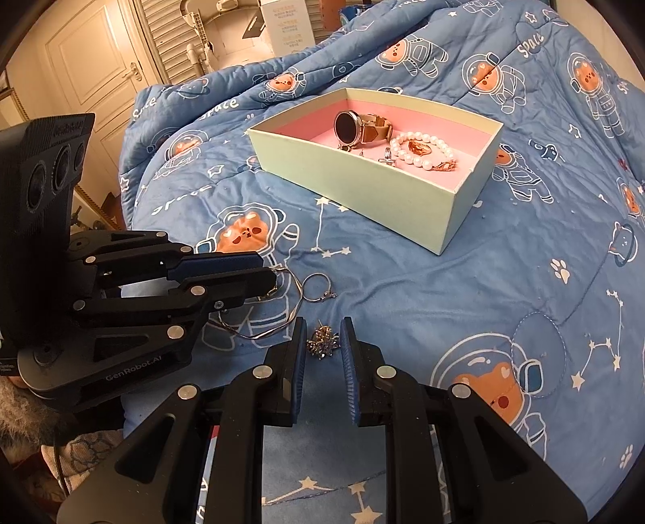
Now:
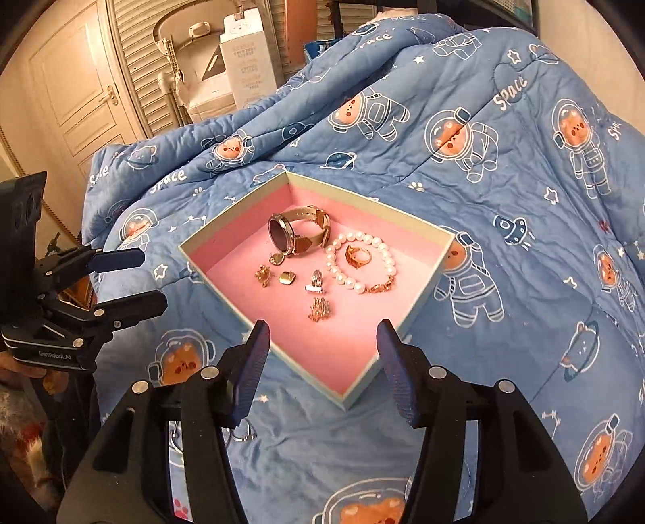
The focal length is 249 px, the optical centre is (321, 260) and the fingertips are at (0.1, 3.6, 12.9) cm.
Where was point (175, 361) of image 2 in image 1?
[234, 233]
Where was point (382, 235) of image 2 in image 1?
[438, 134]
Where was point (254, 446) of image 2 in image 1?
[337, 305]
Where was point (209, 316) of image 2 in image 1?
[275, 191]
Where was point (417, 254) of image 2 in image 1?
[472, 150]
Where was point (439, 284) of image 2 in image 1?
[494, 172]
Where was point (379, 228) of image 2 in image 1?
[436, 127]
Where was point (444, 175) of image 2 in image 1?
[482, 106]
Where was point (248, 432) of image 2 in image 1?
[327, 291]
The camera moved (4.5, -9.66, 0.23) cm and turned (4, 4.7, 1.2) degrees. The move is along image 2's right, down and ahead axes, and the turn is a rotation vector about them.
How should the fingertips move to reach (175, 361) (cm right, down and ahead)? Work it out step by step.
Same point in image 1: (234, 233)
Lens distortion: too large to triangulate
Depth ≈ 17.8 cm
Right of the camera ≈ -12.8 cm
Down from the camera ≈ 9.0 cm
Offset = (right, down, depth) − fingertips = (-12.8, 9.0, 17.8) − (0.1, 3.6, 12.9) = (-12.9, 5.4, 4.9) cm
If I closed now, would that point be between the fingertips? no
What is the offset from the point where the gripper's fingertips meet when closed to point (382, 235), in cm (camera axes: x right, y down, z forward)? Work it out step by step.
Same point in image 1: (438, 134)
Lens distortion: too large to triangulate
Depth ≈ 23.3 cm
Right of the camera = (x − centre x) × depth / focal length = (382 − 321) × 23.3 / 249 = 5.7 cm
Down from the camera = (y − centre y) × depth / focal length = (235 − 260) × 23.3 / 249 = -2.3 cm
Offset = (right, down, depth) − fingertips = (5.7, -2.3, 23.3) − (0.1, 3.6, 12.9) = (5.6, -5.9, 10.4) cm
If I closed now, would that point be between the fingertips? no
